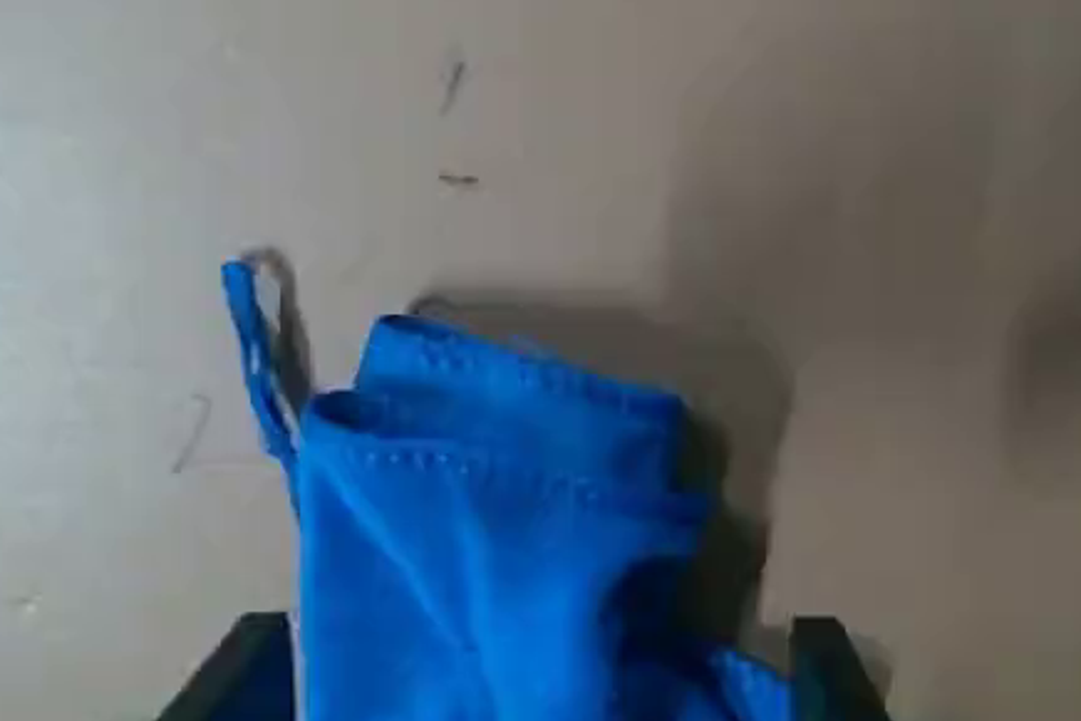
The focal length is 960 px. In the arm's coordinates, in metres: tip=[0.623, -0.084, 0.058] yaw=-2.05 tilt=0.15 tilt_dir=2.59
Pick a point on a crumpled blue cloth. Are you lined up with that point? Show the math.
Crumpled blue cloth: at (524, 590)
Going straight down, the gripper lands at: (555, 570)
Error right in the picture ≈ -0.006 m
Error up in the picture ≈ -0.005 m
Picture right, in the arm's axes = (cos(yaw), sin(yaw)) = (cos(-2.05), sin(-2.05)) = (-0.461, -0.887)
Picture up, in the arm's axes = (-sin(yaw), cos(yaw)) = (0.887, -0.461)
Move = error right * picture right + error up * picture up = -0.006 * (-0.461, -0.887) + (-0.005) * (0.887, -0.461) = (-0.002, 0.008) m
Goal = tip + move = (0.623, -0.084) + (-0.002, 0.008) = (0.621, -0.076) m
Length of the move = sqrt((-0.002)^2 + 0.008^2) = 0.008 m
Lined up (within 0.02 m)? 0.008 < 0.02, so yes
